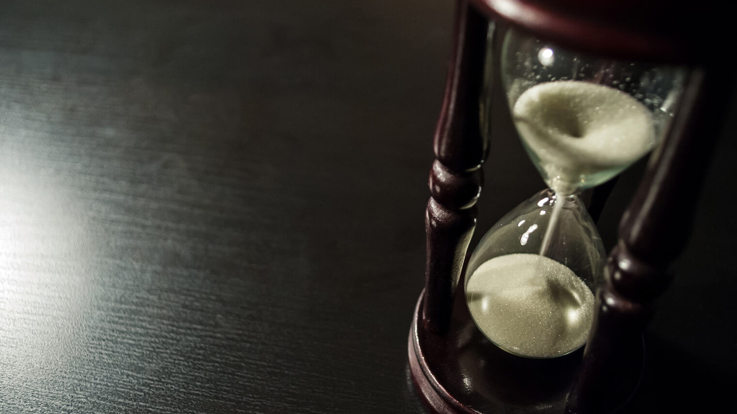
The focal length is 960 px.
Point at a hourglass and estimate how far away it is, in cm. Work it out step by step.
Pixel: (571, 161)
Edges: (516, 353), (598, 59)
Apparent size = √((598 − 516)² + (353 − 59)²) = 305 px
Actual size ≈ 9.7 cm
Distance from the camera = focal length × actual size ÷ apparent size = 960 × 9.7 ÷ 305 = 30.5 cm
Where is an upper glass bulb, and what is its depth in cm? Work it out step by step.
Pixel: (584, 110)
Edges: (504, 87), (664, 130)
Apparent size = √((664 − 504)² + (130 − 87)²) = 166 px
Actual size ≈ 4.9 cm
Distance from the camera = focal length × actual size ÷ apparent size = 960 × 4.9 ÷ 166 = 28.3 cm
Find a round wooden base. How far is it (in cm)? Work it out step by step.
Pixel: (483, 371)
Edges: (408, 349), (640, 364)
Apparent size = √((640 − 408)² + (364 − 349)²) = 232 px
Actual size ≈ 8.6 cm
Distance from the camera = focal length × actual size ÷ apparent size = 960 × 8.6 ÷ 232 = 35.6 cm
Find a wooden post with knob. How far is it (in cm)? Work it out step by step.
Pixel: (649, 247)
Edges: (587, 412), (714, 68)
Apparent size = √((714 − 587)² + (412 − 68)²) = 367 px
Actual size ≈ 9.8 cm
Distance from the camera = focal length × actual size ÷ apparent size = 960 × 9.8 ÷ 367 = 25.6 cm
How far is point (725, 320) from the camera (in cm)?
39.7
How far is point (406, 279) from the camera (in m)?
0.417
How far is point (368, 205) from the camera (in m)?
0.457
